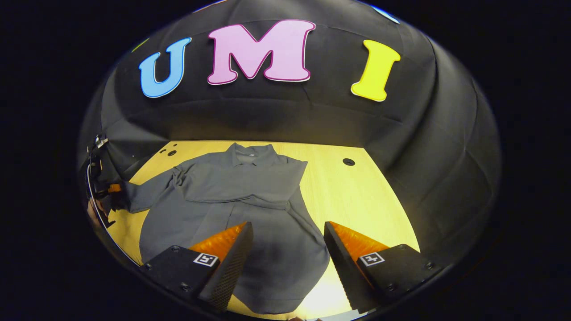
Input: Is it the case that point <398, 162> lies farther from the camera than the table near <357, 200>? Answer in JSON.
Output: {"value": true}
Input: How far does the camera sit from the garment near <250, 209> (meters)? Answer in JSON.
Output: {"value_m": 0.350}
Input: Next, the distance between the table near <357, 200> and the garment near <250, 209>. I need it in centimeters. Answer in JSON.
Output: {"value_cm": 31.8}
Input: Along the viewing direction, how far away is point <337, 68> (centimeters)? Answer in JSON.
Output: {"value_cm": 34.6}
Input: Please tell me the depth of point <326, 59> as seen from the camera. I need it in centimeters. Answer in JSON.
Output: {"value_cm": 32.4}
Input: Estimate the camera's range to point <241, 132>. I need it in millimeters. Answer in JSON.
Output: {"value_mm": 613}
